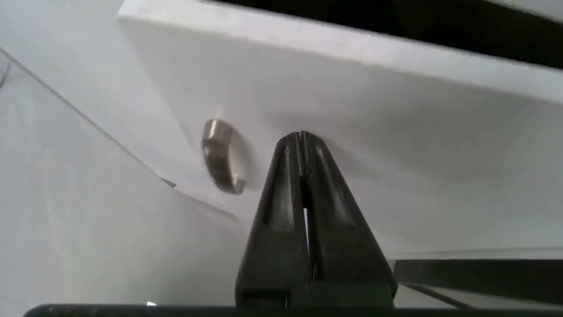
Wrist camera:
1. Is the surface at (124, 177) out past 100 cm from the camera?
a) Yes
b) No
b) No
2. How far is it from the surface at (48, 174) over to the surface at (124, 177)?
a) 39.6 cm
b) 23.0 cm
b) 23.0 cm
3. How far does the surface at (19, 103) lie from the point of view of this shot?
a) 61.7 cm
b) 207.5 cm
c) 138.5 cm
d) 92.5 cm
d) 92.5 cm
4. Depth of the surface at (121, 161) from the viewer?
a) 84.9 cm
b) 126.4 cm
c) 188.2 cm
a) 84.9 cm
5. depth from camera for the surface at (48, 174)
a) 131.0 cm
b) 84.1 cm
b) 84.1 cm
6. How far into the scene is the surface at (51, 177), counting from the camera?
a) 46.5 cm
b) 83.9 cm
b) 83.9 cm
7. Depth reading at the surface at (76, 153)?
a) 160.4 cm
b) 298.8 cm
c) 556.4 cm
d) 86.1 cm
d) 86.1 cm
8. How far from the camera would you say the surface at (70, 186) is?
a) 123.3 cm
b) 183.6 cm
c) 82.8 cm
c) 82.8 cm
